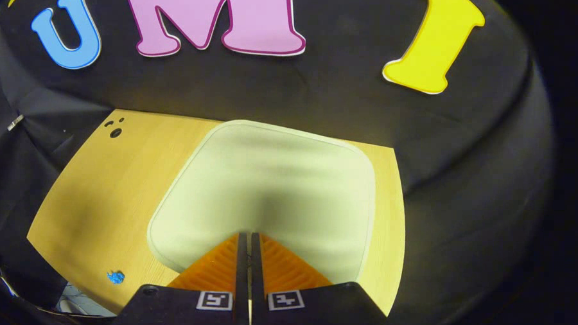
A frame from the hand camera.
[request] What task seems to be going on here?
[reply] The gripper is held closed over a mat on a table, but it isn't clear what task it is doing.
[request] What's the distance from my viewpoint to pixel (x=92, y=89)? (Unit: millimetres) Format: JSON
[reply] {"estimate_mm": 416}
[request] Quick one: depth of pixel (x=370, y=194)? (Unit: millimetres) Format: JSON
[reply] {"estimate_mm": 197}
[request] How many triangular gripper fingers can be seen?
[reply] There are two triangular gripper fingers.
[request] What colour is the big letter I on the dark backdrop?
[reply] The letter I is yellow.
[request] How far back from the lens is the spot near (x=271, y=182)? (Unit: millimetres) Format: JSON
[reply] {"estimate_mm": 196}
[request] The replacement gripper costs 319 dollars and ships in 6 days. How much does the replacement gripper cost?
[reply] The replacement gripper costs 319 dollars.
